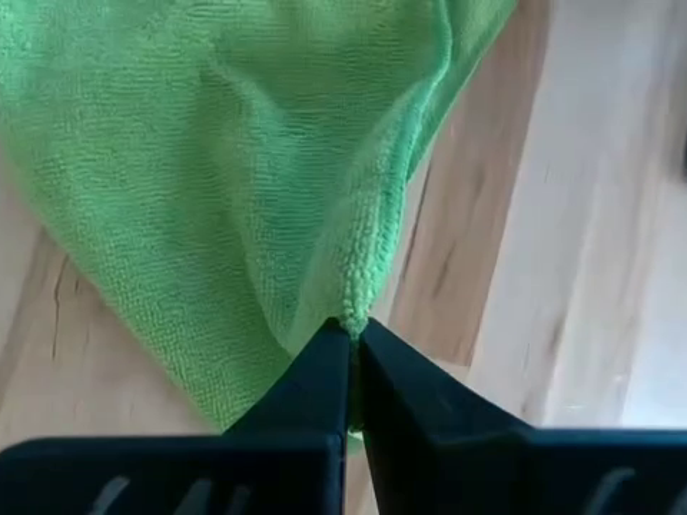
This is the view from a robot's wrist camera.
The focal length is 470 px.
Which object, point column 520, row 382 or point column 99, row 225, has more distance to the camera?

Point column 520, row 382

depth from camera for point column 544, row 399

About 22.8 centimeters

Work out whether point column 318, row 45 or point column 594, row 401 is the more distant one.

Point column 594, row 401

